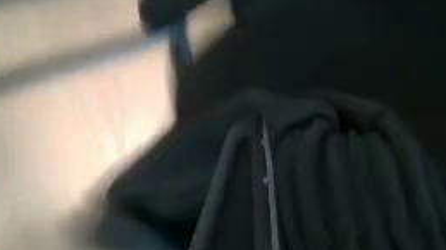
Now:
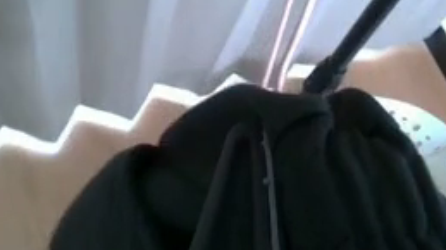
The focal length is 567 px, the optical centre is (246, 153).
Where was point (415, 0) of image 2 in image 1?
out of view
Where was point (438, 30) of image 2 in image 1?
out of view
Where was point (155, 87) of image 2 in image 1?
out of view
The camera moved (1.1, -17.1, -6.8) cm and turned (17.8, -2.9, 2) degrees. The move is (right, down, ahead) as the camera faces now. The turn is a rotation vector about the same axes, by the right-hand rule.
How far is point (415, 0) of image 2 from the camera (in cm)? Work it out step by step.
Match in image 1: out of view, so can't triangulate
Depth by eye ≈ 150.7 cm
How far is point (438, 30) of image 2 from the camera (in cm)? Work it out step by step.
Match in image 1: out of view, so can't triangulate
Depth by eye ≈ 176.5 cm
